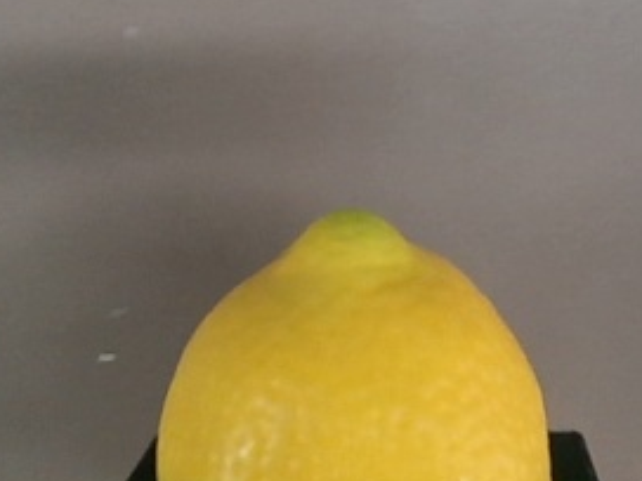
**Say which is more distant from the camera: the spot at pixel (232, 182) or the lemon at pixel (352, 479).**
spot at pixel (232, 182)

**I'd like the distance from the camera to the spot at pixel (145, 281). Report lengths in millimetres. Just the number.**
282

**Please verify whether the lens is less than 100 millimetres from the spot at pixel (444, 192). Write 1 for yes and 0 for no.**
0

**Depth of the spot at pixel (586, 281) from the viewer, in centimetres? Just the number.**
27.3

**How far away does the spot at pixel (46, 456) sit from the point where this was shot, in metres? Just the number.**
0.301

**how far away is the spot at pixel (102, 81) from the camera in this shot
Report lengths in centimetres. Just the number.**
26.5

